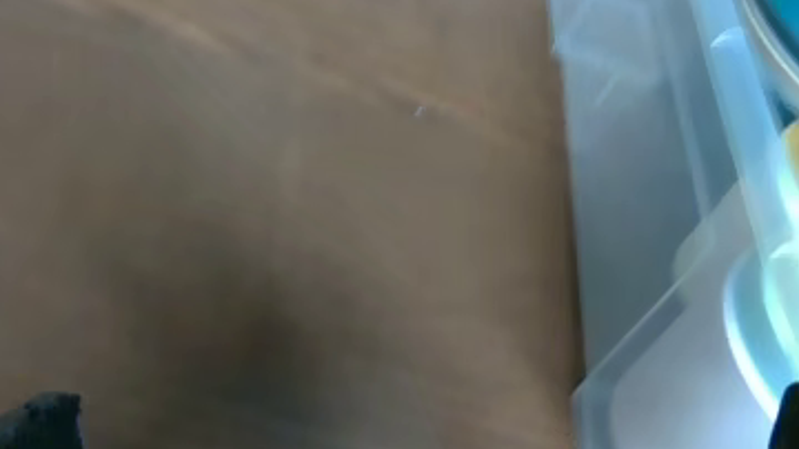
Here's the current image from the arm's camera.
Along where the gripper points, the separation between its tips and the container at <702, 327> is 10.5 cm.
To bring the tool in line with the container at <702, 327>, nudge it right.
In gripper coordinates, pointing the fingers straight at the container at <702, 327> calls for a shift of 8.9 cm right and 6.7 cm down.
